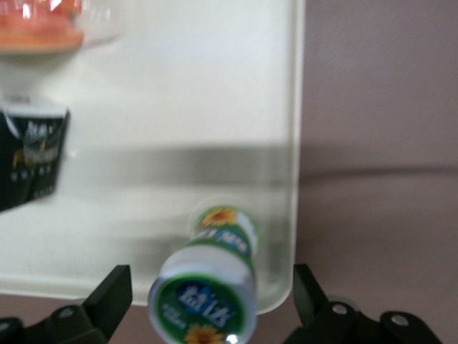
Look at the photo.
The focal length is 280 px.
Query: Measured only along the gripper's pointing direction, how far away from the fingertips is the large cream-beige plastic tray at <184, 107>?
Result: Along the tool axis, the large cream-beige plastic tray at <184, 107> sits beyond the tool tip by 5.2 cm.
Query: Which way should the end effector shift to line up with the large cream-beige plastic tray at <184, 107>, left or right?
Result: The lateral correction needed for the large cream-beige plastic tray at <184, 107> is to the left.
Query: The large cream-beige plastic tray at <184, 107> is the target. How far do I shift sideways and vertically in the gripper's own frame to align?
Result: In the end effector's frame, pointing the fingers straight at the large cream-beige plastic tray at <184, 107> calls for a shift of 2.4 cm left and 9.3 cm up.
